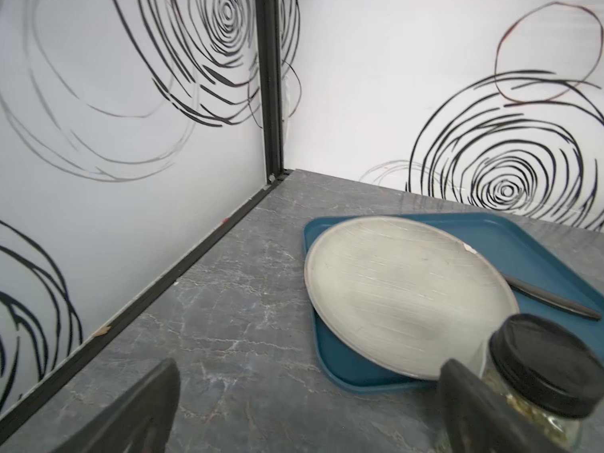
- alignment offset from the gripper's centerline to the black-lidded jar: right by 4 inches, then down by 1 inch
